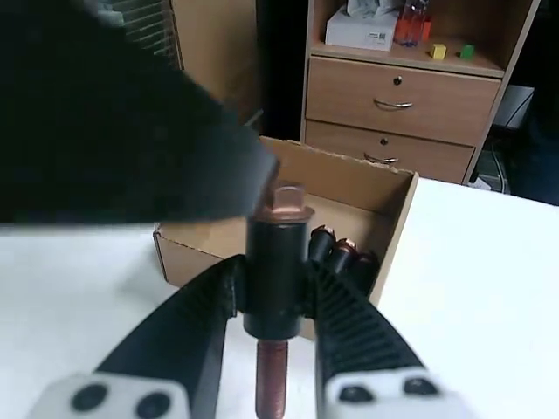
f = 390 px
(1) What distance separates the box at column 354, row 182 from the camera? Answer in a sentence.
Solution: From where the picture was taken, the box at column 354, row 182 is about 14.4 in away.
(2) What's the range from the camera to the copper bolt at column 272, row 385? Answer in a sentence.
Solution: From the lens, the copper bolt at column 272, row 385 is about 5.5 in away.
(3) Of the wooden drawer cabinet at column 392, row 109 and the black sleeve at column 274, row 262, which is a longer way from the camera? Answer in a sentence.
Solution: Of the two, the wooden drawer cabinet at column 392, row 109 and the black sleeve at column 274, row 262, the farther is the wooden drawer cabinet.
(4) please estimate depth for pixel column 137, row 394
Answer in a sentence.
Solution: The z-distance from the camera to pixel column 137, row 394 is 2.9 in.
(5) Work out how far pixel column 442, row 304 is from the camera's viewpoint. Answer in a sentence.
Solution: The distance from the camera to pixel column 442, row 304 is 11.3 in.
(6) How far does the camera sit from pixel column 147, row 367? Answer in a sentence.
Solution: From where the picture was taken, pixel column 147, row 367 is about 3.2 in away.
